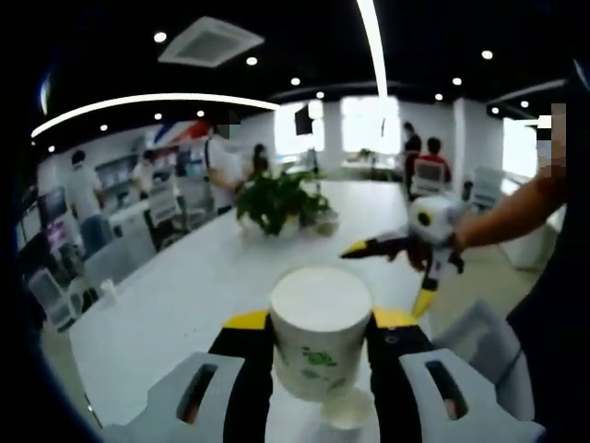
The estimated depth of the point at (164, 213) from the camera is 2.17 m.
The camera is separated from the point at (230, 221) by 1.15 m.
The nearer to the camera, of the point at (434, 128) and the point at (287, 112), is the point at (434, 128).
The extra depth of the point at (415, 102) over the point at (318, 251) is 3.23 m.
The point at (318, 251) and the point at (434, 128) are 5.37 m apart.
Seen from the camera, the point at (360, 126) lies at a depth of 4.89 m.
